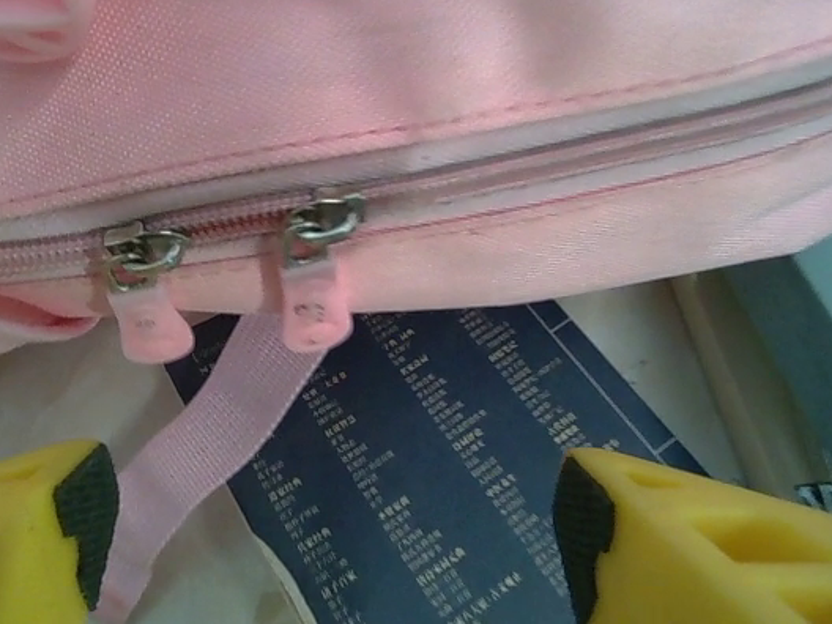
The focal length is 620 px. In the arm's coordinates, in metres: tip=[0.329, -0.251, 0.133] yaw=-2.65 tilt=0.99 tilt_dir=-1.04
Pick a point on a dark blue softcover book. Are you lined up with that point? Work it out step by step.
Dark blue softcover book: pixel (397, 490)
Going straight down, the gripper lands at: (350, 546)
Offset right in the image ~ 0.014 m
Offset up in the image ~ 0.016 m
Image right, in the arm's axes = (cos(yaw), sin(yaw)) = (cos(-2.65), sin(-2.65)) = (-0.882, -0.472)
Image up, in the arm's axes = (-sin(yaw), cos(yaw)) = (0.472, -0.882)
Move = offset right * image right + offset up * image up = 0.014 * (-0.882, -0.472) + 0.016 * (0.472, -0.882) = (-0.005, -0.021) m
Goal = tip + move = (0.329, -0.251) + (-0.005, -0.021) = (0.324, -0.272) m
Length of the move = sqrt((-0.005)**2 + (-0.021)**2) = 0.022 m
Lined up (within 0.02 m)? 0.022 >= 0.02, so no
